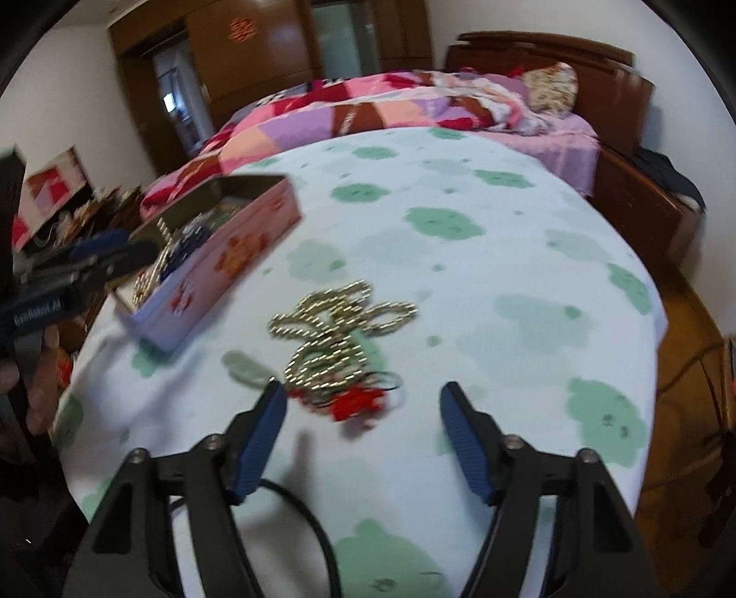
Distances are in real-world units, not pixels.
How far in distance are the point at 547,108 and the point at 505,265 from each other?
142.5 cm

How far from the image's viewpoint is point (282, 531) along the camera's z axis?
0.313 feet

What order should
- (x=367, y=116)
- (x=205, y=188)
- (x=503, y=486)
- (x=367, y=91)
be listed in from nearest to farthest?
(x=503, y=486), (x=205, y=188), (x=367, y=116), (x=367, y=91)

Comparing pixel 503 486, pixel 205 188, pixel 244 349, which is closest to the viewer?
pixel 503 486

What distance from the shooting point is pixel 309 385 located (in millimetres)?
148

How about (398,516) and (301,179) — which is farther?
(301,179)

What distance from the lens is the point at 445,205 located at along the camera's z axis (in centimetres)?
24.4

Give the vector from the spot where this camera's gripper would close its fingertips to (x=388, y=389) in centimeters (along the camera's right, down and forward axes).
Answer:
(1.4, 0.2, 1.1)

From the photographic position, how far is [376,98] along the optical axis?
0.866 metres

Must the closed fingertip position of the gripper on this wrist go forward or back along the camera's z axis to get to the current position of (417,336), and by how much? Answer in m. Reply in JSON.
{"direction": "forward", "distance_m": 0.032}

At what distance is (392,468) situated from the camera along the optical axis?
0.364ft

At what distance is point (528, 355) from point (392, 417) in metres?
0.082

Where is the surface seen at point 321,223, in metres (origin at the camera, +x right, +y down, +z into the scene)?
(-0.036, -0.086, 0.258)

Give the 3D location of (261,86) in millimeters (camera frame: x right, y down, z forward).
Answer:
(-1060, -2481, 2184)

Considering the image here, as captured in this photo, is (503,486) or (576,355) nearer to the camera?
(503,486)

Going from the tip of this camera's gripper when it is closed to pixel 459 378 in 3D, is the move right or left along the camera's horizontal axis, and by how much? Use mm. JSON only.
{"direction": "right", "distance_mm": 51}

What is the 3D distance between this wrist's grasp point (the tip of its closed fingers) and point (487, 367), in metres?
0.068

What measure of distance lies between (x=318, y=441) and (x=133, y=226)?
2.399 metres

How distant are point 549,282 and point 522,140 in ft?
3.416

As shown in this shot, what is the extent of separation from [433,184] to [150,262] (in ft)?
0.889

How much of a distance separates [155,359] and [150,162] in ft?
11.825

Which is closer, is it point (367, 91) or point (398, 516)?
point (398, 516)

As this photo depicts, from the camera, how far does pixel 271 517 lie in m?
0.100

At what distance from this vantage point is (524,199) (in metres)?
0.232

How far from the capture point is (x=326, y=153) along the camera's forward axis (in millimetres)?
383

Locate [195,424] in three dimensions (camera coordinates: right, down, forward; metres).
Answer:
(-0.099, 0.066, 0.140)

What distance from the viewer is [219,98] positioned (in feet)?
7.033
